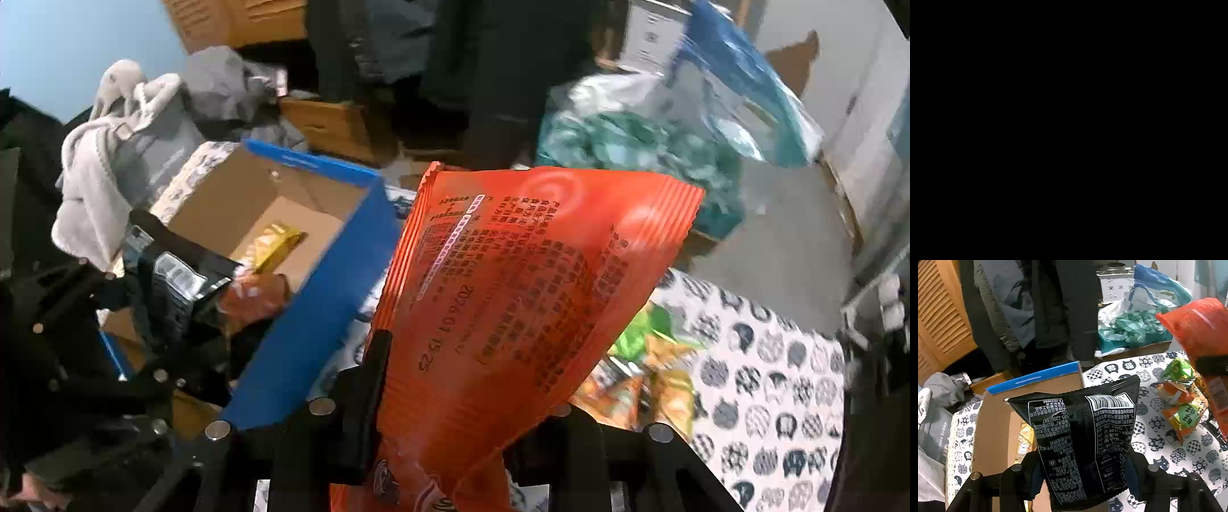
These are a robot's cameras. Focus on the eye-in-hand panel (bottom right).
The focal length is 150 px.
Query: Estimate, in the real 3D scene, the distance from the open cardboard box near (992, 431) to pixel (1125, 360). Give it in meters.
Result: Approximately 0.38 m.
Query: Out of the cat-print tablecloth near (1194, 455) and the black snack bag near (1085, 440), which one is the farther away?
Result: Looks like the cat-print tablecloth.
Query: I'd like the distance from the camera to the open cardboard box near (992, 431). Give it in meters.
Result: Approximately 0.29 m.
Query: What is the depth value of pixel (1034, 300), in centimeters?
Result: It's 49 cm away.
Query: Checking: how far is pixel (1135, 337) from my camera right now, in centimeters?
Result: 43 cm from the camera.
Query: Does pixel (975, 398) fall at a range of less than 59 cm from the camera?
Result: no
